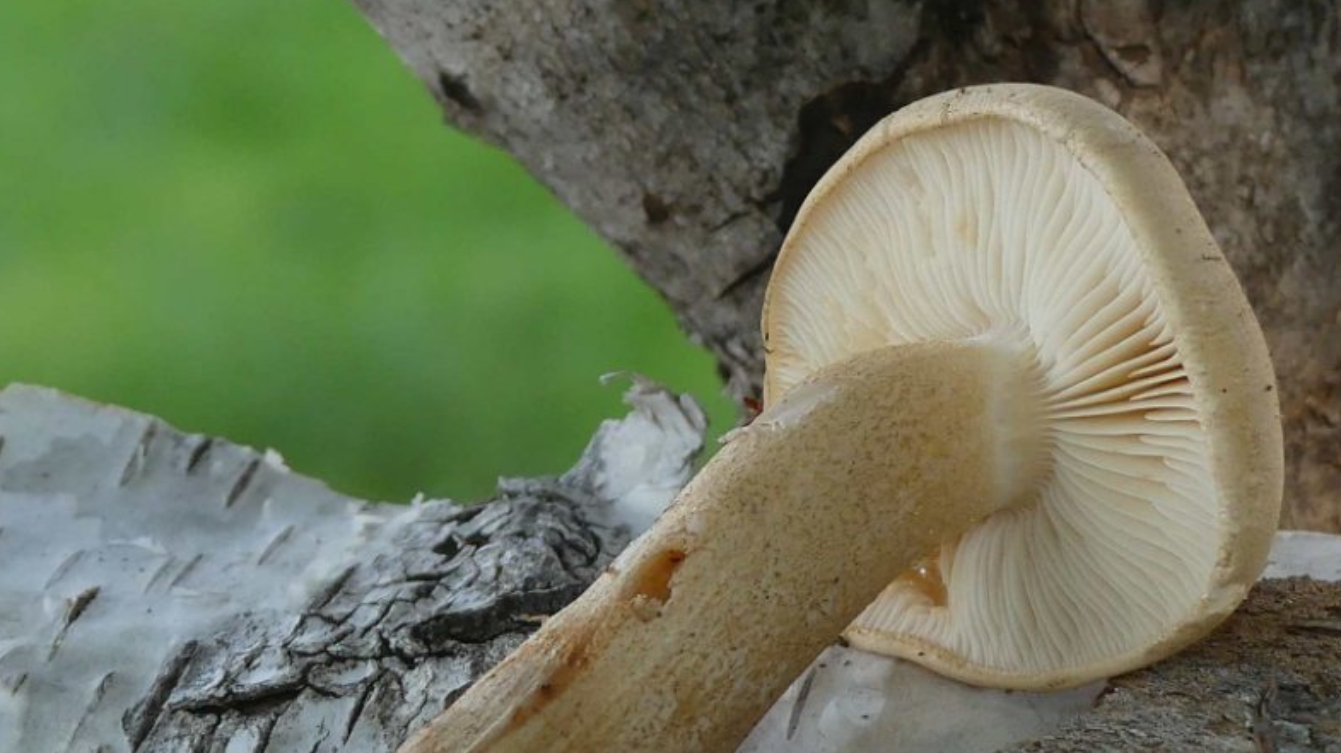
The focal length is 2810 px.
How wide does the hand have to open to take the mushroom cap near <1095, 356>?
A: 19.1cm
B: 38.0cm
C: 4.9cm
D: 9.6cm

C

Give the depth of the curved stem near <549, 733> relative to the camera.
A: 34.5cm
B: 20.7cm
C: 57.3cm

B

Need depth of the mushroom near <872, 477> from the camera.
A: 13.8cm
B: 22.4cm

B

